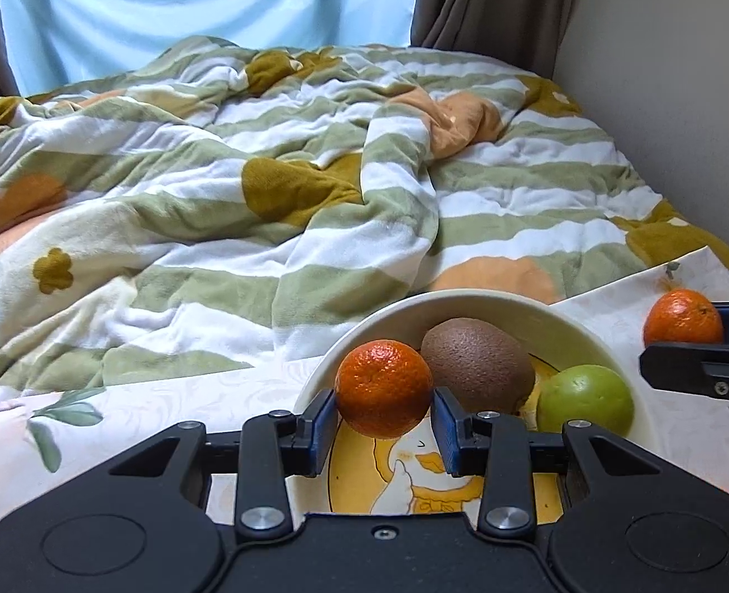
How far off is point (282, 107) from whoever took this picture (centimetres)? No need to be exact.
74 cm

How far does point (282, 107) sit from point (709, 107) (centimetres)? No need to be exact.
89 cm

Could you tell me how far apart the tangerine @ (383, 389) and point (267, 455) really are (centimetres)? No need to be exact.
5 cm

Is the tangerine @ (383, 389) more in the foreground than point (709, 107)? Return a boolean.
True

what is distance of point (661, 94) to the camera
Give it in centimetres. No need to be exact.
70 cm

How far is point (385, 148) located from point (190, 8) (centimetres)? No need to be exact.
90 cm

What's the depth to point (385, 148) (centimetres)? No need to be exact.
58 cm

